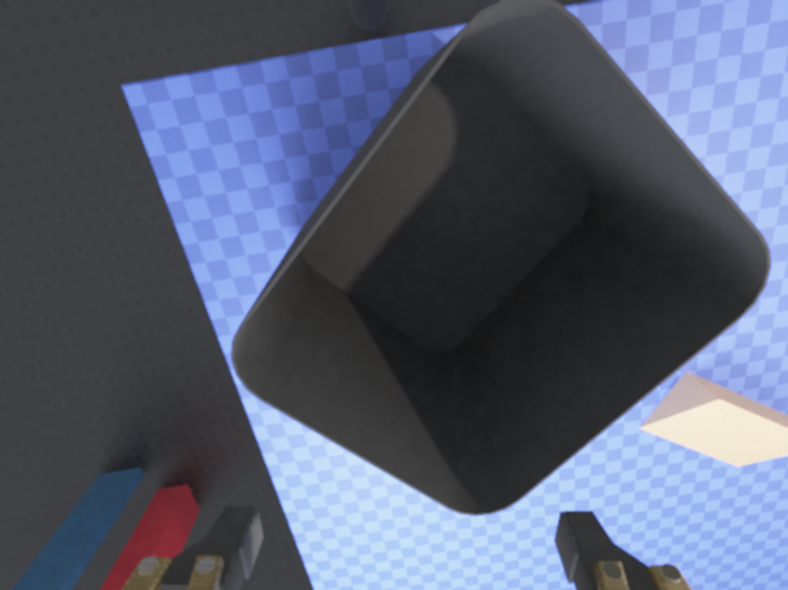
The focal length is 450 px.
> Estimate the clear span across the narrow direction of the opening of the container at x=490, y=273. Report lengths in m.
approx. 0.20 m
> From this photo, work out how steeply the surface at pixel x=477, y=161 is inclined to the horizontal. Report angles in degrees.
approx. 0°
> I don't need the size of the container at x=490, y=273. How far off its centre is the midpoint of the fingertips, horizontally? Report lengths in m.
approx. 0.05 m
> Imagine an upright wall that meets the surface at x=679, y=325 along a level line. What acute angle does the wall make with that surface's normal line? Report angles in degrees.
approx. 90°
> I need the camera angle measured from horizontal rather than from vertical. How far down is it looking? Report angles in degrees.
approx. 67°
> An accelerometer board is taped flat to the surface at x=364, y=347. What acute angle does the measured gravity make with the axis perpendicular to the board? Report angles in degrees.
approx. 90°
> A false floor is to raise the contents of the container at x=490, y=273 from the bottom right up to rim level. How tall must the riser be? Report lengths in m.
approx. 0.21 m
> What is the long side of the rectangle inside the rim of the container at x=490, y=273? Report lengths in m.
approx. 0.22 m
